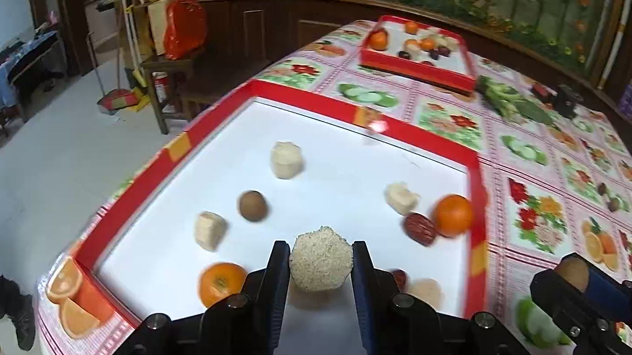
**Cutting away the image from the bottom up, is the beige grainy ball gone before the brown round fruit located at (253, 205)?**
yes

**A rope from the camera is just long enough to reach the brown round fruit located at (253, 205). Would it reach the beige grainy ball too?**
yes

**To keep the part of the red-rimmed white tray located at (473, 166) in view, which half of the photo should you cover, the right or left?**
left

